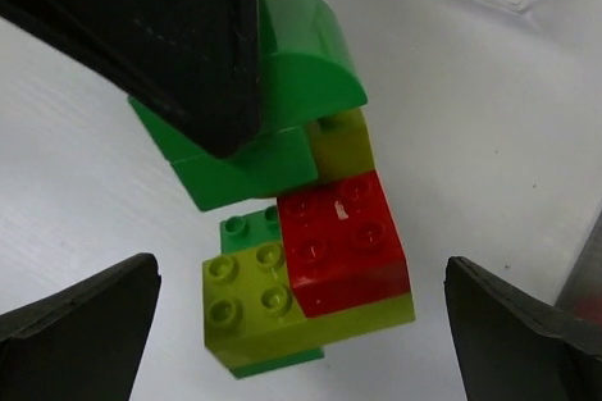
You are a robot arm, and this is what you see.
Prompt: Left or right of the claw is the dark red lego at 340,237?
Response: right

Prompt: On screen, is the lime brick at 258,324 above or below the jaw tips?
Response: Below.

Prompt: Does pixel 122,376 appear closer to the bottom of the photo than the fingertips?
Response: Yep.

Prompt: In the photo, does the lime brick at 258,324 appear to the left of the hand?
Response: Yep.

